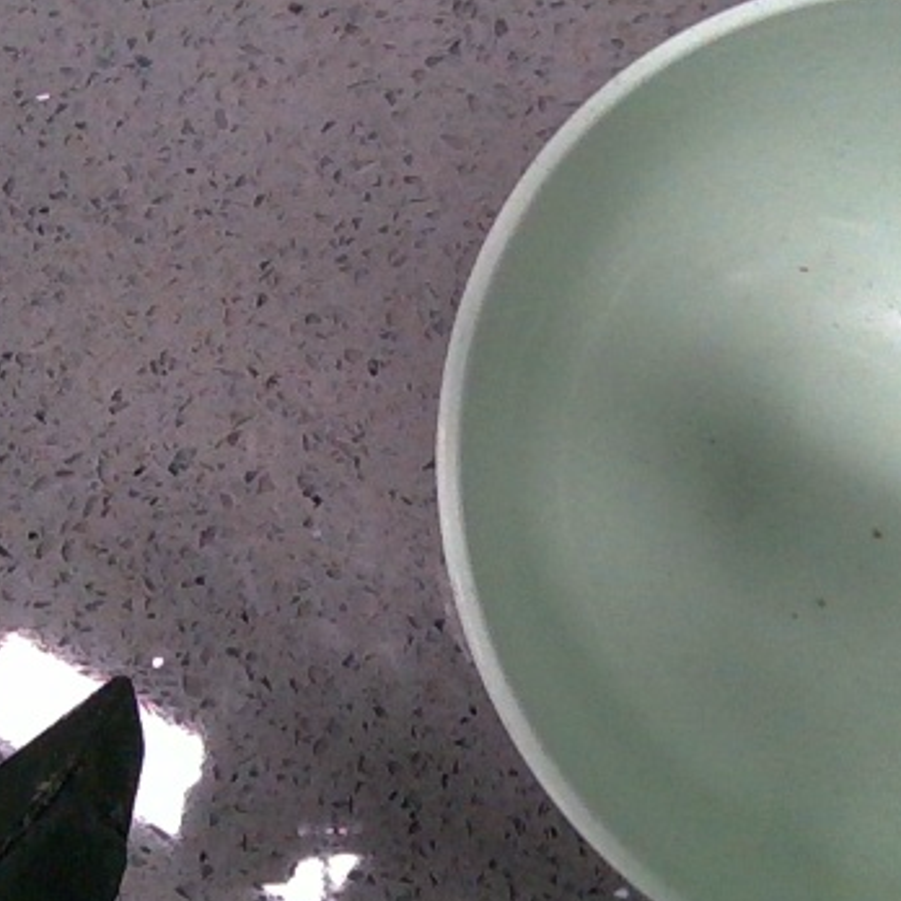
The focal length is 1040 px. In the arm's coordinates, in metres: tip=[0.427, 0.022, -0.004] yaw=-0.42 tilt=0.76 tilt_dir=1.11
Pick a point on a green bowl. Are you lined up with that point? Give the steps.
Green bowl: pixel (868, 389)
Going straight down, the gripper lands at: (527, 706)
Gap right in the image ≈ 0.064 m
Gap up in the image ≈ 0.055 m
Image right, in the arm's axes = (cos(yaw), sin(yaw)) = (cos(-0.42), sin(-0.42)) = (0.913, -0.408)
Image up, in the arm's axes = (-sin(yaw), cos(yaw)) = (0.408, 0.913)
Move = gap right × image right + gap up × image up = 0.064 × (0.913, -0.408) + 0.055 × (0.408, 0.913) = (0.081, 0.024) m
New position = tip + move = (0.427, 0.022) + (0.081, 0.024) = (0.508, 0.046) m
Length of the move = √(0.081² + 0.024²) = 0.084 m
Lined up (within 0.02 m)? 0.084 ≥ 0.02, so no
